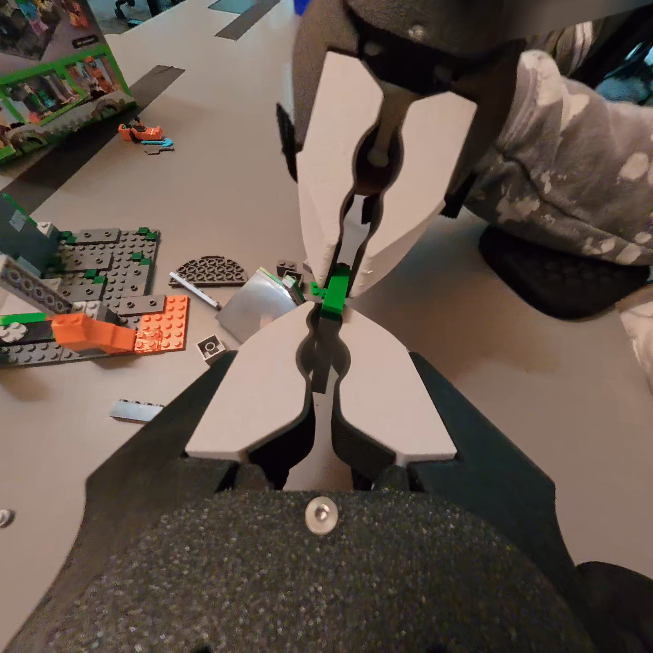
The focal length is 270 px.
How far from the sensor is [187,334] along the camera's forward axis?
213 millimetres

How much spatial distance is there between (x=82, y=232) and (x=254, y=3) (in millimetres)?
826

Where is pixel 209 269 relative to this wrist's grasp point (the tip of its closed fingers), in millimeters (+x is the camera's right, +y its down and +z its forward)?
(-102, -41, 98)

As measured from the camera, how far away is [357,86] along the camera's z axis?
11.0 centimetres

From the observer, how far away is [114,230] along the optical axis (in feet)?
0.819

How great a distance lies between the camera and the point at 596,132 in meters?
0.198

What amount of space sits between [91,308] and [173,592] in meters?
0.207

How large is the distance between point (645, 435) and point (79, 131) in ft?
2.085

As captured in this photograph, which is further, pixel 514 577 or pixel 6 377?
pixel 6 377

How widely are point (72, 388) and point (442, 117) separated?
0.264 meters

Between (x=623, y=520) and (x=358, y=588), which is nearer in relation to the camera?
(x=358, y=588)

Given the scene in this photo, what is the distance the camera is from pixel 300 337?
0.330 feet

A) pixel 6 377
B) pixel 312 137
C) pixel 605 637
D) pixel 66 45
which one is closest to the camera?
pixel 605 637

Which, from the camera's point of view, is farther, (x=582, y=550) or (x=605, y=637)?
(x=582, y=550)

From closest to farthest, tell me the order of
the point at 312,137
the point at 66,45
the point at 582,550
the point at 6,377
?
the point at 312,137, the point at 582,550, the point at 6,377, the point at 66,45

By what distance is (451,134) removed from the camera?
112mm

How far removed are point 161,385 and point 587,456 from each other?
0.301 m

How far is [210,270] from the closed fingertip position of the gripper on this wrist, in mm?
147

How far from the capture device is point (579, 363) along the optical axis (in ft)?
0.745

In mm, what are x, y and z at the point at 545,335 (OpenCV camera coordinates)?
(190, 8, 238)

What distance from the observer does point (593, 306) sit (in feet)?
0.786

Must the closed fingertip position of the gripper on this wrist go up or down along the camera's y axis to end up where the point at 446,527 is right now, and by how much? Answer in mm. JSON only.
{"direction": "down", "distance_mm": 44}

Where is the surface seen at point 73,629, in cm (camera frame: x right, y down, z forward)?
(-3.4, 4.1, 3.7)

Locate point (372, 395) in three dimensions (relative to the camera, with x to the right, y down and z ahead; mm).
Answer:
(13, 20, 79)

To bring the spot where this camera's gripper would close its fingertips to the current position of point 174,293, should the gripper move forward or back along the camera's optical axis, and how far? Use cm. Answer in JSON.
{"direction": "forward", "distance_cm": 8.6}

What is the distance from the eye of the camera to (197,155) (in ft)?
1.075

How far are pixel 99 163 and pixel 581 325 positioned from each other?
0.519 m
